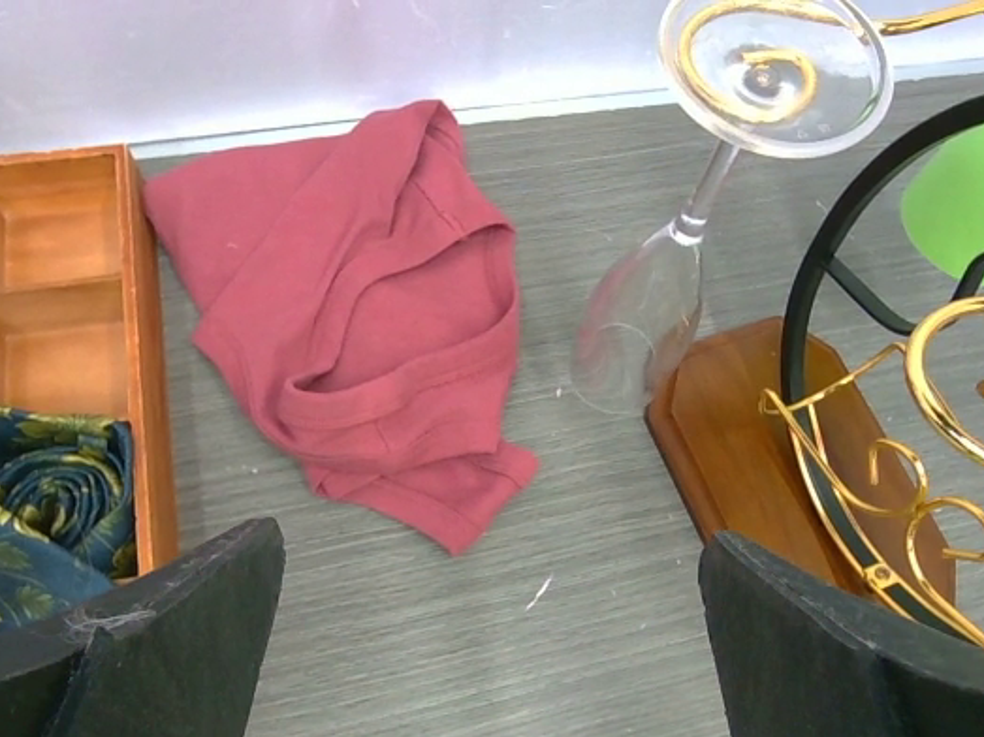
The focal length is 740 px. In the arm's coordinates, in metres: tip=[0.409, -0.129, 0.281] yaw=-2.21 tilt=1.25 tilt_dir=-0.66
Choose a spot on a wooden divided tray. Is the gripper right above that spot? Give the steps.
Wooden divided tray: pixel (51, 324)
Where the gripper would land: (449, 664)
Gap right in the picture ≈ -0.238 m
Gap up in the picture ≈ 0.182 m
Picture right, in the arm's axes = (cos(yaw), sin(yaw)) = (cos(-2.21), sin(-2.21)) = (-0.597, -0.803)
Picture up, in the arm's axes = (-sin(yaw), cos(yaw)) = (0.803, -0.597)
Move = gap right × picture right + gap up × picture up = -0.238 × (-0.597, -0.803) + 0.182 × (0.803, -0.597) = (0.288, 0.082) m
Goal = tip + move = (0.409, -0.129) + (0.288, 0.082) = (0.697, -0.047) m
Length of the move = √(0.288² + 0.082²) = 0.299 m
Lined up (within 0.02 m)? 0.299 ≥ 0.02, so no
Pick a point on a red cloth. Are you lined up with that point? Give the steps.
Red cloth: pixel (347, 271)
Where the gripper would land: (449, 664)
Gap right in the picture ≈ -0.069 m
Gap up in the picture ≈ 0.218 m
Picture right, in the arm's axes = (cos(yaw), sin(yaw)) = (cos(-2.21), sin(-2.21)) = (-0.597, -0.803)
Picture up, in the arm's axes = (-sin(yaw), cos(yaw)) = (0.803, -0.597)
Move = gap right × picture right + gap up × picture up = -0.069 × (-0.597, -0.803) + 0.218 × (0.803, -0.597) = (0.216, -0.075) m
Goal = tip + move = (0.409, -0.129) + (0.216, -0.075) = (0.625, -0.204) m
Length of the move = √(0.216² + (-0.075)²) = 0.229 m
Lined up (within 0.02 m)? 0.229 ≥ 0.02, so no
